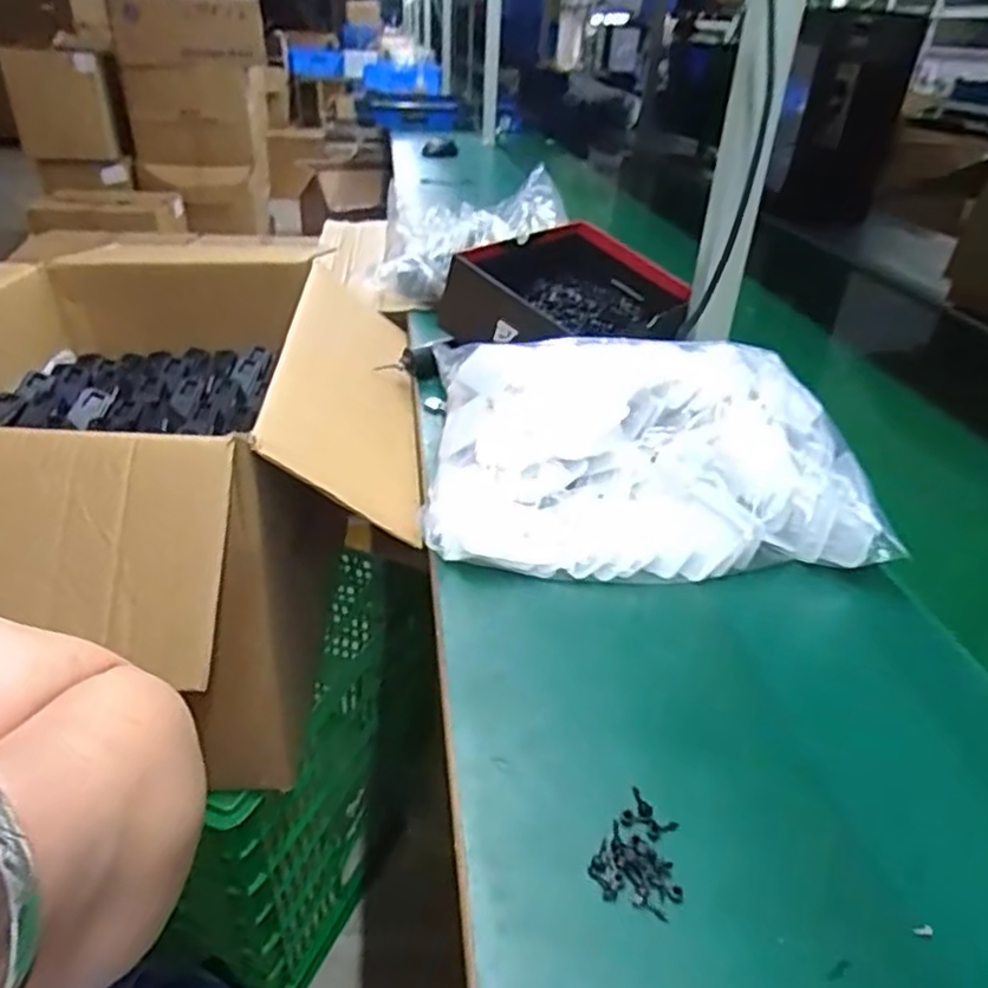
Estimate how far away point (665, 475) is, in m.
0.56
